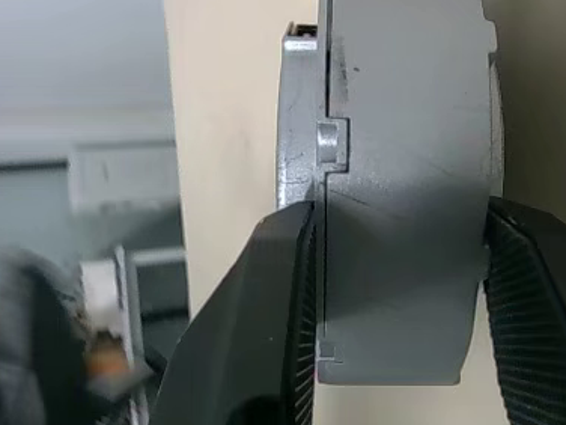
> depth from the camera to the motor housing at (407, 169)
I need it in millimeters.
86
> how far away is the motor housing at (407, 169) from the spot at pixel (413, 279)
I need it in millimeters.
17
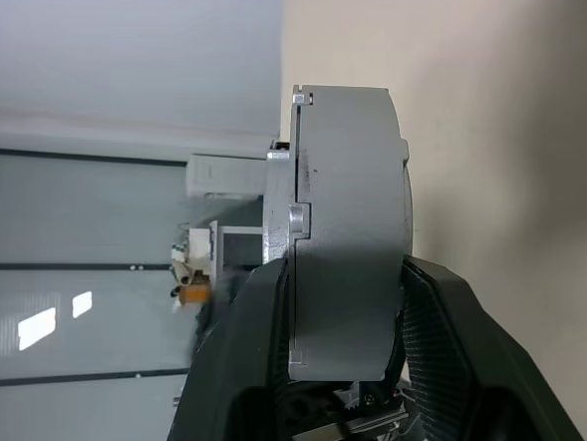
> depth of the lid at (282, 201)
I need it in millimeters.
102
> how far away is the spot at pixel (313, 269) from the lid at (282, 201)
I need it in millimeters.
21
